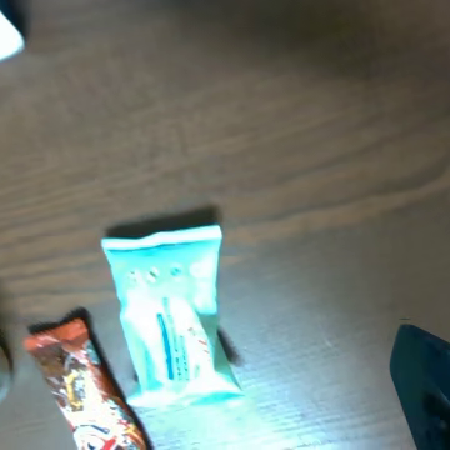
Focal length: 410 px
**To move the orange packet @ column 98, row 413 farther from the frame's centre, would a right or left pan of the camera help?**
right

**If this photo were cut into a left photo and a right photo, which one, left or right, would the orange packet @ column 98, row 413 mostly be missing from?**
right

